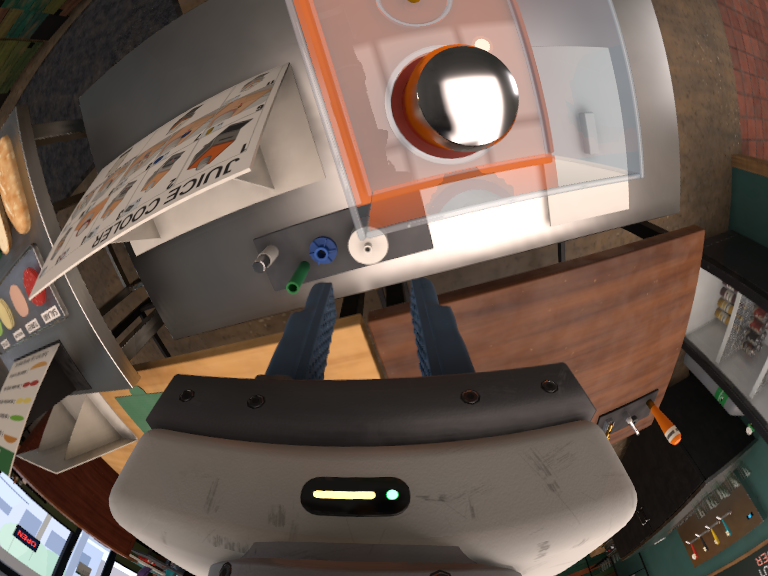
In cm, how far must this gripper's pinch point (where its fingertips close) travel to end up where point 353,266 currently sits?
35.5

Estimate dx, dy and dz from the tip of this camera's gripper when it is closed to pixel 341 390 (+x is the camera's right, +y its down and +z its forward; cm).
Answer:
(-0.4, 2.0, -9.1)

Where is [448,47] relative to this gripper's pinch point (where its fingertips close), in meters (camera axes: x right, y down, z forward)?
(0.048, -0.161, 0.000)

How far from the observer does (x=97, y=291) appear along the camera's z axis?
4.373 feet

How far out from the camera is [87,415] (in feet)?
1.850

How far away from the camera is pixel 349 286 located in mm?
539

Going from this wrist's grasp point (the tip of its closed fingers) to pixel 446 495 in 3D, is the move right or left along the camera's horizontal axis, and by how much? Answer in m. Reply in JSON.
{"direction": "right", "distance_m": 0.017}

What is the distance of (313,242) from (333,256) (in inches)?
1.55

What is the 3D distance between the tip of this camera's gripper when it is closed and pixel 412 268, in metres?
0.368

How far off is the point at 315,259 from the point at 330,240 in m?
0.041

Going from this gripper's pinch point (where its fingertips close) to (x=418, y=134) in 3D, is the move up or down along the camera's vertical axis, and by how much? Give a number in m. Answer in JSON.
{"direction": "up", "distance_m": 0.127}

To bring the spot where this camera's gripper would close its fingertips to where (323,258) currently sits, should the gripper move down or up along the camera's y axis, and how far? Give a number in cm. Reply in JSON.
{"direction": "up", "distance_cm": 5.0}

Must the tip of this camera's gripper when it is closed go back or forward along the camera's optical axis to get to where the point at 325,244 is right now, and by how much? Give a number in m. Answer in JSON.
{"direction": "forward", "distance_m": 0.318}

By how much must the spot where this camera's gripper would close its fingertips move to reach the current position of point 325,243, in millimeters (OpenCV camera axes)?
(-84, -73, 316)

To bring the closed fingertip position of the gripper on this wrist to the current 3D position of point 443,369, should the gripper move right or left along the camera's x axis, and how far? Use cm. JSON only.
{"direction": "right", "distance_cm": 2.4}

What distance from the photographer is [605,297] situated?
0.465 metres

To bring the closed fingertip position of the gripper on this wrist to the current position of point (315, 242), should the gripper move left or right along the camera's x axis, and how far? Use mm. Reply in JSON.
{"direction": "left", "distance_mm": 100}

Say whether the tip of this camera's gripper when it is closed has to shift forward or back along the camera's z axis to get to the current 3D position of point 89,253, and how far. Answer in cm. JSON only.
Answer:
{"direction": "forward", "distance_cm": 6.1}

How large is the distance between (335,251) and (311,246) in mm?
39

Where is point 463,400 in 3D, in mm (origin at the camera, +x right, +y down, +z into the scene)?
(18, 25, 68)
